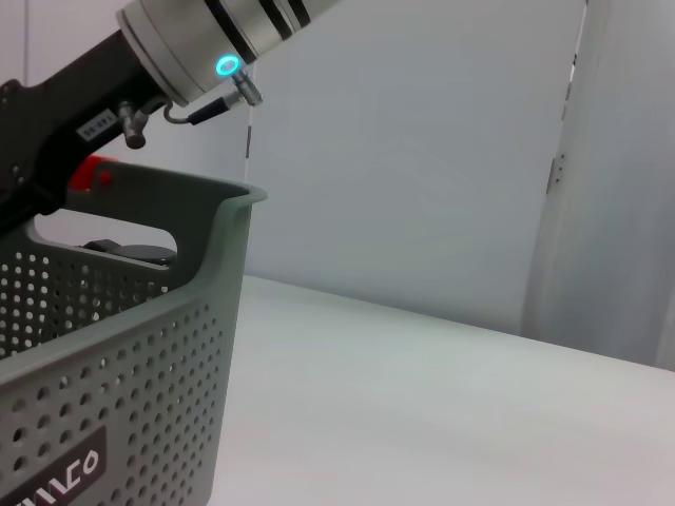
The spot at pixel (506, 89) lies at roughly 76.9 cm from the camera.
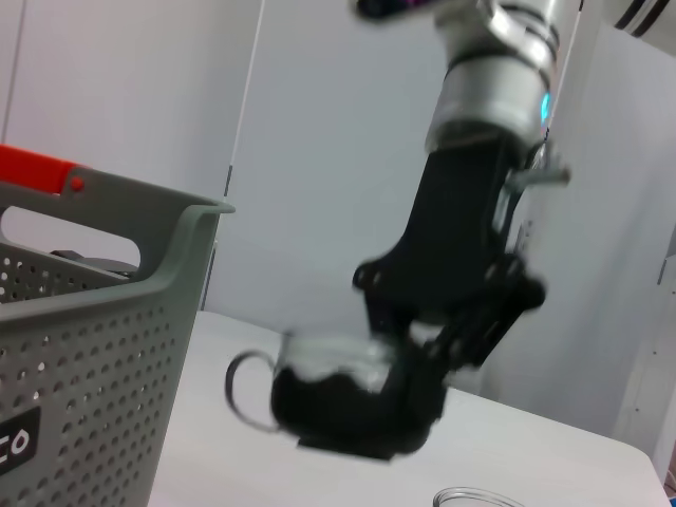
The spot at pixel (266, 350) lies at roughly 76.9 cm from the camera.
